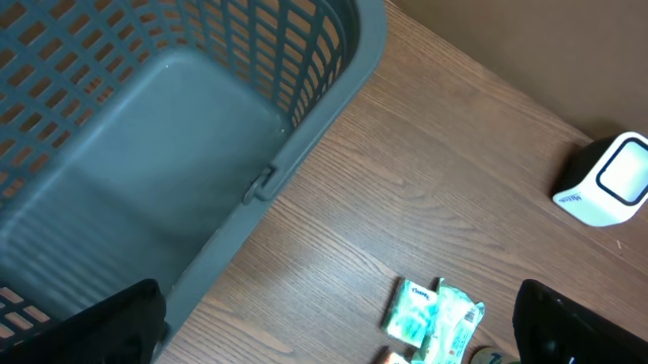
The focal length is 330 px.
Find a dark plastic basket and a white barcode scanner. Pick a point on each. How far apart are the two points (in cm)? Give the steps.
Dark plastic basket: pixel (174, 97), depth ≈ 44.4 cm
White barcode scanner: pixel (601, 187), depth ≈ 46.8 cm
Gap across the image ≈ 61.5 cm
Depth gap = 46.8 − 44.4 = 2.4 cm
Distance = √(gap across the image² + depth gap²) = √(61.5² + 2.4²) = 61.5 cm
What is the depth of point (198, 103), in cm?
44.7
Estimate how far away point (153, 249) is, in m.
0.407
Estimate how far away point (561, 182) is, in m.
0.526
